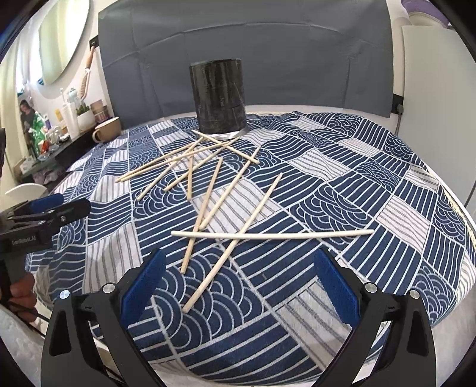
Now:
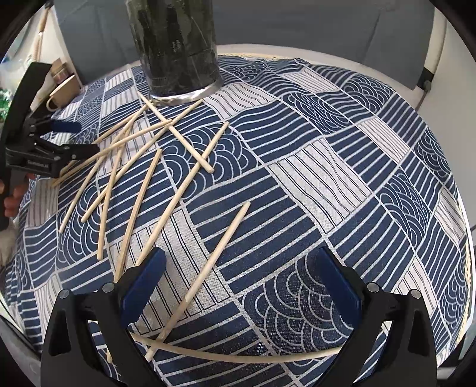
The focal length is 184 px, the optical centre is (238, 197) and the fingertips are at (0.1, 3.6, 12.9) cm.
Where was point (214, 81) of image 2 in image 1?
[243, 127]
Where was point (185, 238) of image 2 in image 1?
[248, 188]
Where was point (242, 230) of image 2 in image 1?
[280, 184]
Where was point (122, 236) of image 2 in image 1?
[203, 193]
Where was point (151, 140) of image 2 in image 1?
[212, 154]
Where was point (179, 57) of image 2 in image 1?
[224, 109]
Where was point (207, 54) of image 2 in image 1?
[241, 107]
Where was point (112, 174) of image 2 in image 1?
[190, 167]
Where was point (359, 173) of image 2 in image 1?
[341, 162]
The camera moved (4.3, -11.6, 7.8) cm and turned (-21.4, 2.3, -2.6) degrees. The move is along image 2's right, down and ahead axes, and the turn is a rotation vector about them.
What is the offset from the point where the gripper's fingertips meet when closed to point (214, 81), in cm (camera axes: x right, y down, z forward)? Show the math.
Match in image 1: (243, 127)
Lens distortion: too large to triangulate
Depth ≈ 21.2 cm
Right of the camera ≈ -3.3 cm
Down from the camera ≈ -15.9 cm
From the fingertips = (right, down, depth) − fingertips = (-3.3, -15.9, 21.2) − (0.1, 3.6, 12.9) = (-3.4, -19.5, 8.3) cm
Between the fingers? no
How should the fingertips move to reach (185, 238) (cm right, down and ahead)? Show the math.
Match in image 1: (248, 188)
Lens distortion: small
Corrected for the turn = (248, 188) rotated by (21.4, -2.3, 2.6) degrees = (243, 115)
Shift in y = 115 − 238 = -123 px
Pixels from centre = 115 − 197 = -82 px
Depth = (focal length × move down − pixels from centre × move ahead) ÷ shift = (184 × (-11.6) − (-82) × 7.8) ÷ (-123) = (-2134.4 − (-639.6)) ÷ (-123) = -1494.8 ÷ (-123) = 12.2 cm
Right of the camera ≈ -3.6 cm
Down from the camera ≈ 2.8 cm
From the fingertips = (right, down, depth) − fingertips = (-3.6, 2.8, 12.2) − (0.1, 3.6, 12.9) = (-3.7, -0.8, -0.7) cm
Between the fingers? maybe
